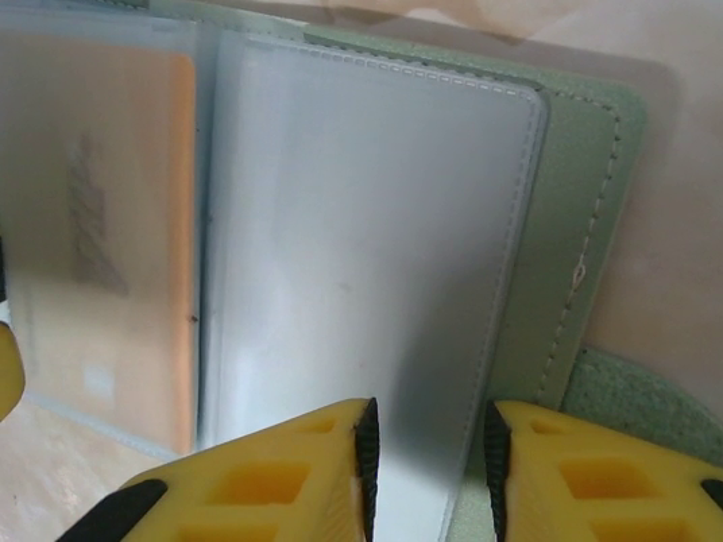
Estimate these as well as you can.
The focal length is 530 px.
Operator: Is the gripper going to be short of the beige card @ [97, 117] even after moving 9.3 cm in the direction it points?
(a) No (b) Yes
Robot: a
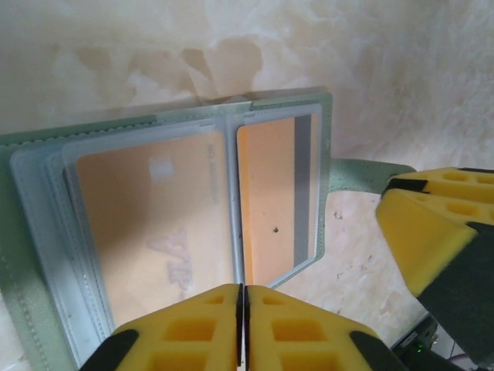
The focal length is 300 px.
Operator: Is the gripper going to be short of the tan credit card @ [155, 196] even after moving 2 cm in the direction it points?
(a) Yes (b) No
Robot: a
